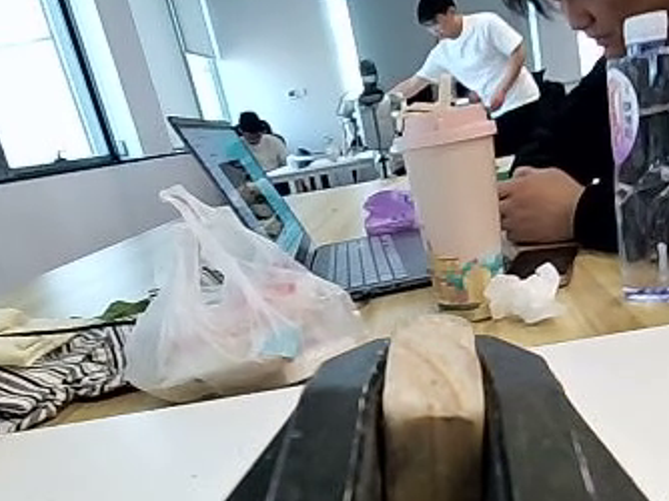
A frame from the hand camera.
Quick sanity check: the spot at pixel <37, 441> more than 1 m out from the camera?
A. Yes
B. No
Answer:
B. No
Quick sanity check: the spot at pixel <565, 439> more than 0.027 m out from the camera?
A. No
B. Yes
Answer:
B. Yes
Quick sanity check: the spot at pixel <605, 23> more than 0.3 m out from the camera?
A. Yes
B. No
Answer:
A. Yes
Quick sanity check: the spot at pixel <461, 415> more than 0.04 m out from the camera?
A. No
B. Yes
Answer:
B. Yes
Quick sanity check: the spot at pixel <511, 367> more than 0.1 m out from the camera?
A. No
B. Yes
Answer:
A. No
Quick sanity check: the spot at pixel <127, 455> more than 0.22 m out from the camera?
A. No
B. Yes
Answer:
B. Yes
